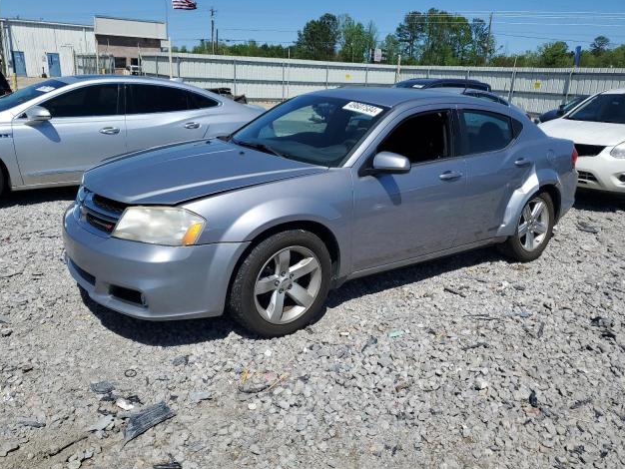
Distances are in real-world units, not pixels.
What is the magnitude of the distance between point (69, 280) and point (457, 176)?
3.27 metres

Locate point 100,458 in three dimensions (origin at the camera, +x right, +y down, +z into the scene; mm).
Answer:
(-1012, 1069, 2648)

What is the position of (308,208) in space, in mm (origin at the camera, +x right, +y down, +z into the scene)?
(-29, -173, 3624)

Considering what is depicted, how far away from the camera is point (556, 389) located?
11.2 ft

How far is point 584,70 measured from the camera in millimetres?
23579

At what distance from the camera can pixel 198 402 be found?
10.2ft

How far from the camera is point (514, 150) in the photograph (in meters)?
5.10

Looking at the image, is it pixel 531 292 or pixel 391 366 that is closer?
pixel 391 366

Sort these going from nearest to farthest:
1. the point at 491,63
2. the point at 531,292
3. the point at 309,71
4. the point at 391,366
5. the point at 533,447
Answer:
the point at 533,447, the point at 391,366, the point at 531,292, the point at 309,71, the point at 491,63

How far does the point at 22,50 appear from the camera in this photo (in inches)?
2342

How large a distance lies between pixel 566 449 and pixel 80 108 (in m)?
6.29

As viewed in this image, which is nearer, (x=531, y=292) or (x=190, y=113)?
(x=531, y=292)

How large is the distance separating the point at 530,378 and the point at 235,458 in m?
1.94

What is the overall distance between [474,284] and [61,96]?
523 cm

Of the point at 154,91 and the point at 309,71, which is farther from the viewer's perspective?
the point at 309,71

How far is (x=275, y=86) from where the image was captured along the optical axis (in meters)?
29.0

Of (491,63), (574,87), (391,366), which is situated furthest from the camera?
(491,63)

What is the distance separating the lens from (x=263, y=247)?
347 cm

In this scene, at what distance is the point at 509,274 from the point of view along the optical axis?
5.27m

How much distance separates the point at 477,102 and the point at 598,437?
9.85 feet

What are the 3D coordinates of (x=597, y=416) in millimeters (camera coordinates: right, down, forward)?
(1627, 1040, 3163)

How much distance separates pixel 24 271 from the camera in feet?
15.3

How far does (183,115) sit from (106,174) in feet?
12.3
